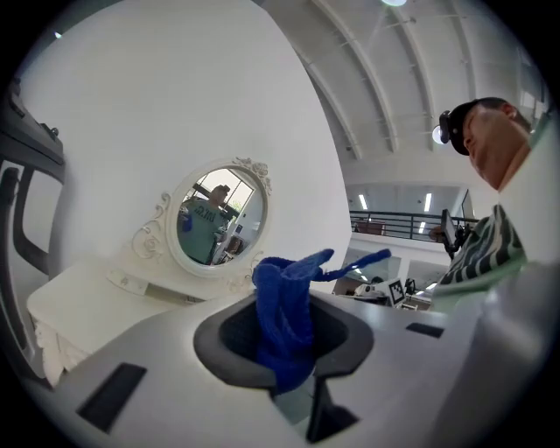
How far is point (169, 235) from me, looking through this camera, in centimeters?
48.1
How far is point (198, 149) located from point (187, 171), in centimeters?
12.7
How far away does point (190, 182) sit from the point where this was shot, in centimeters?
51.7
